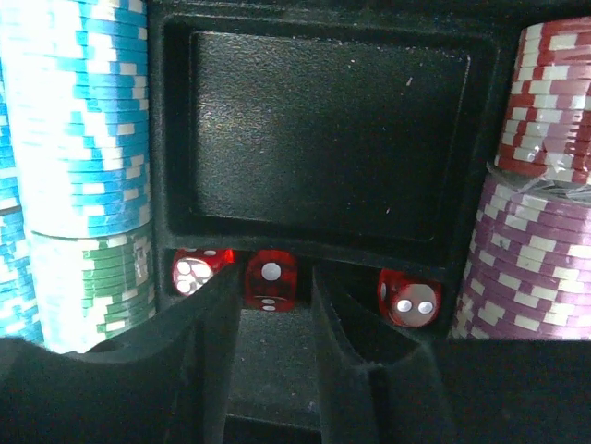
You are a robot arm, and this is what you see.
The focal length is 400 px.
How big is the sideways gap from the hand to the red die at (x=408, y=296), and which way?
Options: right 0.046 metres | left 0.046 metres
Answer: right 0.046 metres
